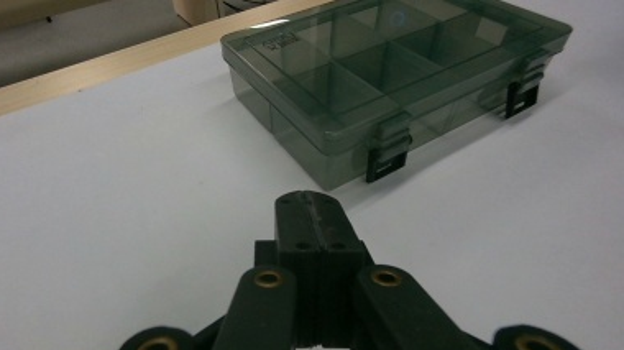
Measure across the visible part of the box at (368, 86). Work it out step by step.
Real size ~ 21.8 cm
Endpoints: (258, 120), (570, 26)
Apparent size = sqrt((570 - 258)**2 + (120 - 26)**2) = 326 px
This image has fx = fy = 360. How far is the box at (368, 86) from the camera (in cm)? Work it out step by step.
Depth = focal length * real size / apparent size = 360 * 21.8 / 326 = 24.1 cm
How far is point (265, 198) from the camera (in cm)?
21.5
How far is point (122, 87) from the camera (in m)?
0.305
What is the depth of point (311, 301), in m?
0.080
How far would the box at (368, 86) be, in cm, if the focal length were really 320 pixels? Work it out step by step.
Depth = focal length * real size / apparent size = 320 * 21.8 / 326 = 21.4 cm
